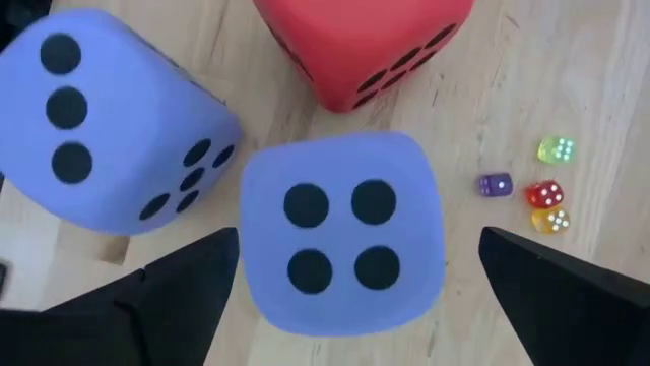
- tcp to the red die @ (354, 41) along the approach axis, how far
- 4.2 centimetres
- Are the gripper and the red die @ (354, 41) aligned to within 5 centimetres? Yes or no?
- no
